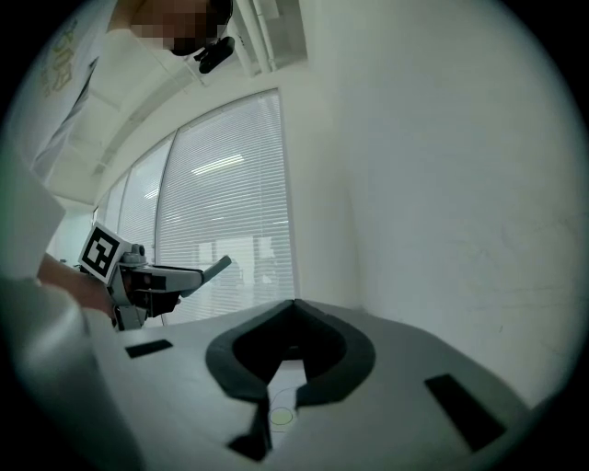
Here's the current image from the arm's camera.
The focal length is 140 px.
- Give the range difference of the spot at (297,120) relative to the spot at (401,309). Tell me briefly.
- Roughly 0.454 m.
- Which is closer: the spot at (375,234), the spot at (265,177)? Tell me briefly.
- Closer: the spot at (375,234)
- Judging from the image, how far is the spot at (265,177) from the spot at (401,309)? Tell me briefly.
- Roughly 0.776 m in a straight line.
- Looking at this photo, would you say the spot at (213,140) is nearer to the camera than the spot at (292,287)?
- No.
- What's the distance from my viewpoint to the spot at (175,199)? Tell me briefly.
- Around 0.815 m.
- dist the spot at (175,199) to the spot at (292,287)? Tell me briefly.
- approx 1.015 m
